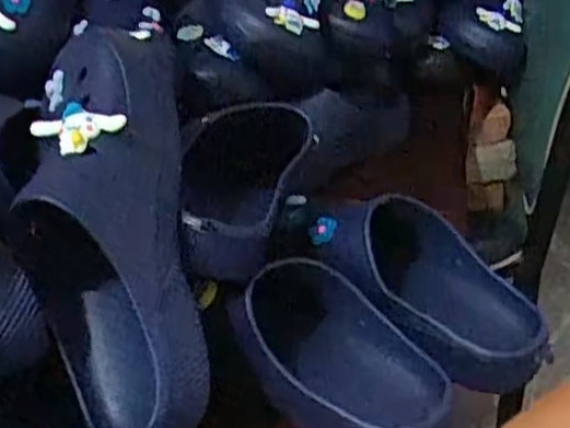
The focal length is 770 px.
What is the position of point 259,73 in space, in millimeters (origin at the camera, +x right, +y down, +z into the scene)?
(-26, -144, 799)

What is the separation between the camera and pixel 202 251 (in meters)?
0.532

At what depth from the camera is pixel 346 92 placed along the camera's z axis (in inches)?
35.29

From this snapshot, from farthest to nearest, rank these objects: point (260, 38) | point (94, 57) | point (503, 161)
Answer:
1. point (503, 161)
2. point (260, 38)
3. point (94, 57)

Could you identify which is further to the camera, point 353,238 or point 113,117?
point 353,238

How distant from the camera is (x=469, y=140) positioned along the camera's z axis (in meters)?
1.046

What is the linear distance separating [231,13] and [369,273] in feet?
1.135

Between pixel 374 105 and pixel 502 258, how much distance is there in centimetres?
31.8

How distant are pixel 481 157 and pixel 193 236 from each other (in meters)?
0.649

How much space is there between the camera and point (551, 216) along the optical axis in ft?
3.512

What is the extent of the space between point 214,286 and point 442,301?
18.5 centimetres

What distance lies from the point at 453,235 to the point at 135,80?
0.295m

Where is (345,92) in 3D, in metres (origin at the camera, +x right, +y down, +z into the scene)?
(0.069, -0.140, 0.895)

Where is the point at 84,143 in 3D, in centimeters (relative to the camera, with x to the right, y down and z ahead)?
(-12.3, -4.3, 47.8)

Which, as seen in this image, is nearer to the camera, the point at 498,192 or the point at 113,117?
the point at 113,117

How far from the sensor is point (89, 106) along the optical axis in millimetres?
511

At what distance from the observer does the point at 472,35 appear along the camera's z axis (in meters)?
1.034

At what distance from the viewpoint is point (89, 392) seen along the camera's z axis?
499mm

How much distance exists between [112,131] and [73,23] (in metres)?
0.357

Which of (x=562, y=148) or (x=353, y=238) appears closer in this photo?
(x=353, y=238)

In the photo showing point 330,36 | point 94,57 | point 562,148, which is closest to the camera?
point 94,57

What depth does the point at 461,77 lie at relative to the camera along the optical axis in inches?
40.86

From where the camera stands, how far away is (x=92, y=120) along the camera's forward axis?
48.4cm
